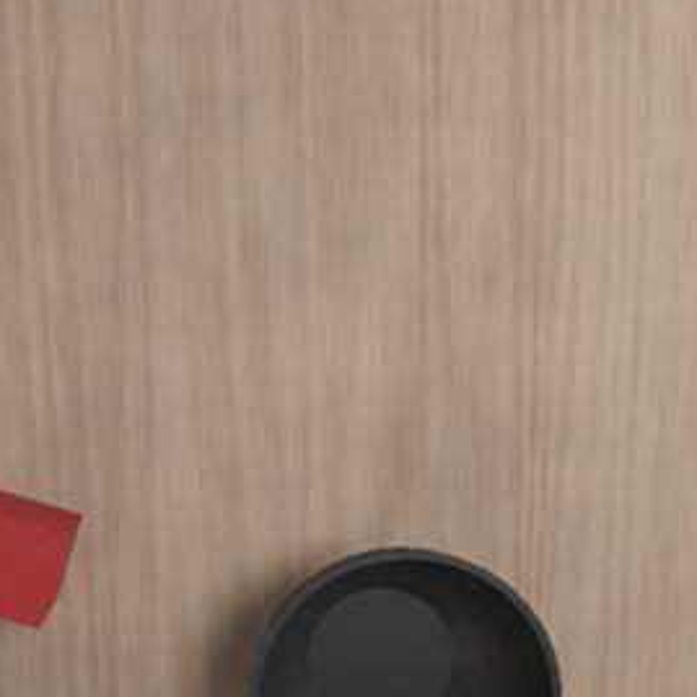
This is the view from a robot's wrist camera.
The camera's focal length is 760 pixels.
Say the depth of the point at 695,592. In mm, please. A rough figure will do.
300 mm.

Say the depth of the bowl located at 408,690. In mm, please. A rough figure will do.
276 mm.

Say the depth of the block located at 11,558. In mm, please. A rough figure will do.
222 mm.

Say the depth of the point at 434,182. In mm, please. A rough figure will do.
281 mm.

